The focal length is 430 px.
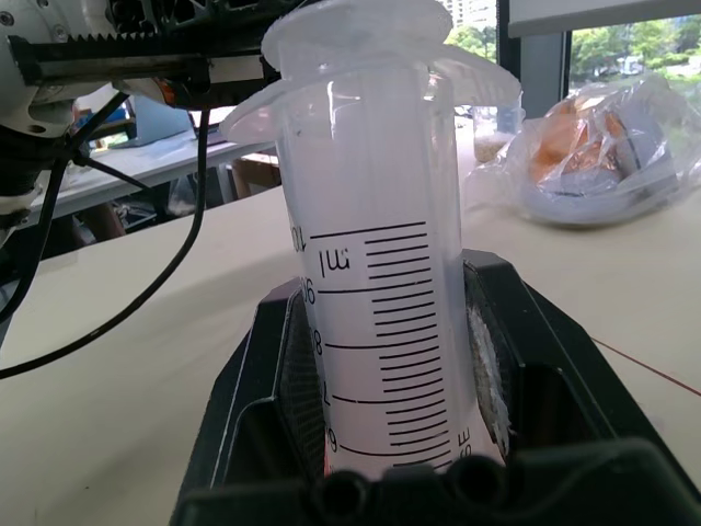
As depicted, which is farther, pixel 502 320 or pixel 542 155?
pixel 542 155

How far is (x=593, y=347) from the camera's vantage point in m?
0.064

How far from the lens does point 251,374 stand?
0.067 metres

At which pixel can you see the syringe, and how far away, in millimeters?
(371, 318), 76 millimeters

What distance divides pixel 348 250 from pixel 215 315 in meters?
0.269

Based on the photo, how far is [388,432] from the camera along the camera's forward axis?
0.079 meters

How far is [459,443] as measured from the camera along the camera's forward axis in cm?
8.3

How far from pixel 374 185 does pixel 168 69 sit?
0.261 ft

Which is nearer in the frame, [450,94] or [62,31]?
[450,94]

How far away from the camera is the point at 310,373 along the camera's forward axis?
0.082 metres

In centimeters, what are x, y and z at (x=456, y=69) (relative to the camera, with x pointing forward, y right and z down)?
(7.8, 2.0, -3.5)

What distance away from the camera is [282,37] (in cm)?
7.7

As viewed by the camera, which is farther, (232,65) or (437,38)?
(232,65)

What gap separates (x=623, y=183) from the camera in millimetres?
356

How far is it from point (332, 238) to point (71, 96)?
210 mm

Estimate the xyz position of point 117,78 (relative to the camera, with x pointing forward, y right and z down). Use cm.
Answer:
(11.3, -6.0, -4.8)

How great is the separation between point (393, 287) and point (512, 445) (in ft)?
0.101

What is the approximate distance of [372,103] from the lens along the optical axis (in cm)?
7.3
